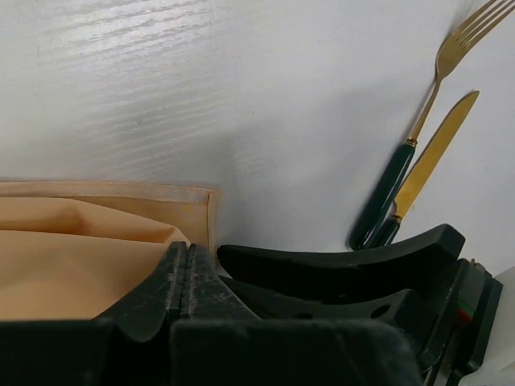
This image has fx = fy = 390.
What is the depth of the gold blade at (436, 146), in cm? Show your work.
Real size ≈ 10.5 cm
Opposite edges: (395, 213), (469, 93)
Apparent size = sqrt((469 - 395)^2 + (213 - 93)^2) = 141 px
Distance = focal length * real size / apparent size = 390 * 10.5 / 141 = 29.0 cm
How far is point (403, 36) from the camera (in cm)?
23.6
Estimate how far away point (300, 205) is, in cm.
24.5
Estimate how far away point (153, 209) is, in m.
0.199
